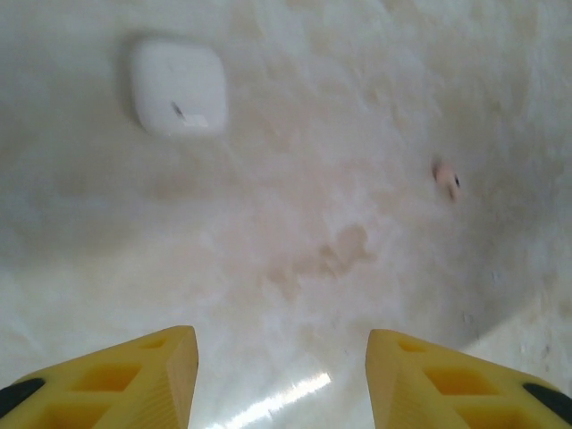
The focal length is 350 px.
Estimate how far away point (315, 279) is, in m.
0.212
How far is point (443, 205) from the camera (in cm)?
27.3
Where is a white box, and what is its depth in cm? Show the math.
Position in the image: (177, 85)
Endpoints: (131, 89), (226, 84)
Span in the image = √((226 - 131)² + (89 - 84)²) = 95 px
Physical span ≈ 4.5 cm
Depth = focal length × physical span / span in the image = 350 × 4.5 / 95 = 16.6 cm
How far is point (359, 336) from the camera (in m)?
0.224
